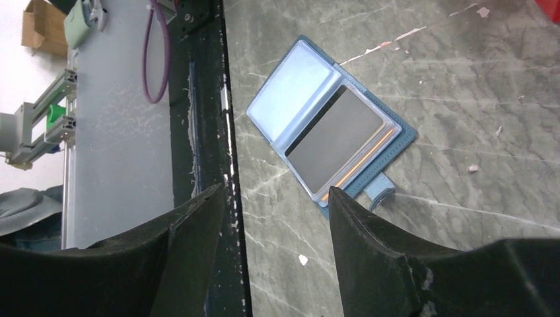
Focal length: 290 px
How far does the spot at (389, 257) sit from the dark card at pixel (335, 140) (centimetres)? around 19.0cm
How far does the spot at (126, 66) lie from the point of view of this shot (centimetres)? around 52.9cm
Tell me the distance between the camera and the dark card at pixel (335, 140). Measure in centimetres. around 24.6cm
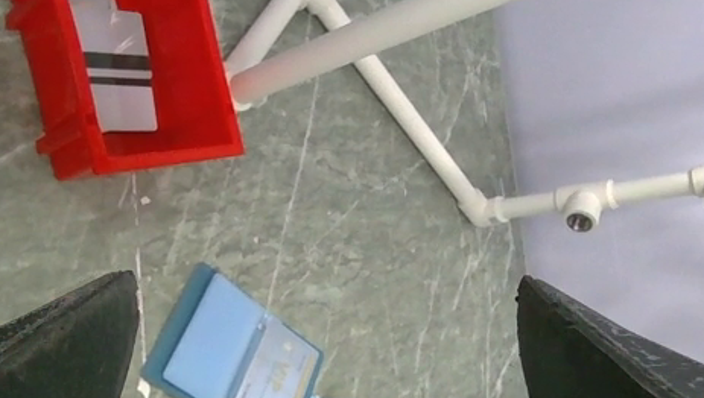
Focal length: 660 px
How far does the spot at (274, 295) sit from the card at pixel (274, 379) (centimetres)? around 7.4cm
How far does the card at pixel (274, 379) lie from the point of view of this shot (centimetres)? around 56.2cm
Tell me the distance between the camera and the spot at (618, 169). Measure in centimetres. around 90.5cm
